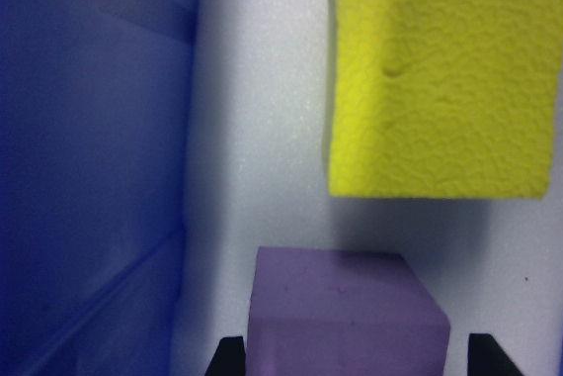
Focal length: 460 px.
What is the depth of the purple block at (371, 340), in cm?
13.3
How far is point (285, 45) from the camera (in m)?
0.175
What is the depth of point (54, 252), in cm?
10.2
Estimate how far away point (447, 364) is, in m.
0.200
